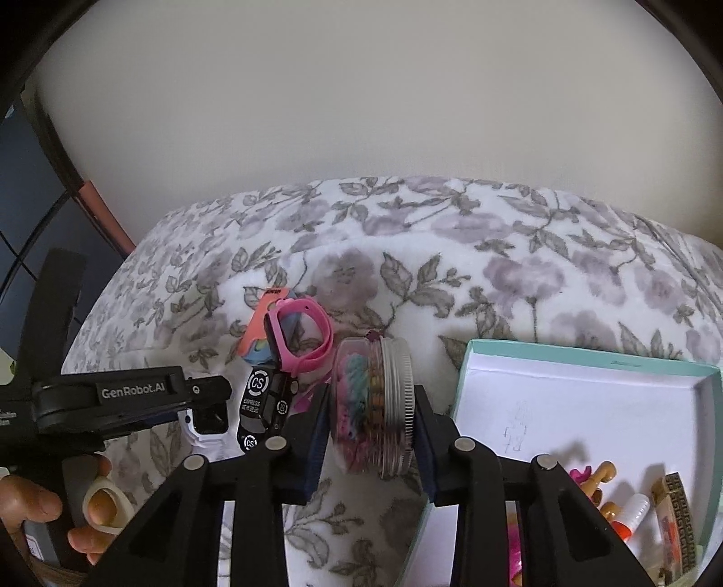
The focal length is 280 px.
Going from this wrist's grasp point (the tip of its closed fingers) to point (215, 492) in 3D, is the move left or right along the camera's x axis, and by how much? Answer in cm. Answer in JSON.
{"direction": "left", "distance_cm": 4.4}

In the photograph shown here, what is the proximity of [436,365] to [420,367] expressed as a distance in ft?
0.036

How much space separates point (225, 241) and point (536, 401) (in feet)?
1.381

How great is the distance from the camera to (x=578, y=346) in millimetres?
156

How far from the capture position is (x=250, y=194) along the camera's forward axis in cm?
44.7

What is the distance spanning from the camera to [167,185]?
57.3 cm

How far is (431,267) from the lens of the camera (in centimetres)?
22.9

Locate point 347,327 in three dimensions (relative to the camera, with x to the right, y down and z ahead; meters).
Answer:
(-0.015, 0.007, 0.219)

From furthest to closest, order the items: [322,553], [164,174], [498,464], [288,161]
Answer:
1. [164,174]
2. [288,161]
3. [322,553]
4. [498,464]

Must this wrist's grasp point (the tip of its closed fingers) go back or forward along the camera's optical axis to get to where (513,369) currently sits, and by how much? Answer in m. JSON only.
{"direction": "forward", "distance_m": 0.029}

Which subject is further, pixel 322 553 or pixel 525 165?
pixel 525 165

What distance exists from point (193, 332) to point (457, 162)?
37.3cm

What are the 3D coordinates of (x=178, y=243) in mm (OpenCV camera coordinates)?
(-362, -144, 435)

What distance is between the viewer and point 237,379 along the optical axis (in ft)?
0.713

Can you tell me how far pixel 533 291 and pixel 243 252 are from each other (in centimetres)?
32.8

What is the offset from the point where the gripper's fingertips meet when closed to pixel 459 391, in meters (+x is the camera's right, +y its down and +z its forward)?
(0.048, 0.002, 0.009)

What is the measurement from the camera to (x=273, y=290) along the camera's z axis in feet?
0.781

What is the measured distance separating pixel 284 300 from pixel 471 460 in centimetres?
17.9

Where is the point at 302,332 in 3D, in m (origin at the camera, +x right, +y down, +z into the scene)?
(-0.054, 0.012, 0.228)

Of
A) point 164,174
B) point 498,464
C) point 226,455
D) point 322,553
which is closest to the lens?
point 498,464

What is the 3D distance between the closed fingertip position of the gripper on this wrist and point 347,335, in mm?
89

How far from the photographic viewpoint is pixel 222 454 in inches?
7.02

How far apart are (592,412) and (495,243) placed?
0.539 feet

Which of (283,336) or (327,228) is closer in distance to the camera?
(283,336)

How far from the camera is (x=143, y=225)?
85.2 cm

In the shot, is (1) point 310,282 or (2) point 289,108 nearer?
(1) point 310,282

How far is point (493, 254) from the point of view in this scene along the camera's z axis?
219mm
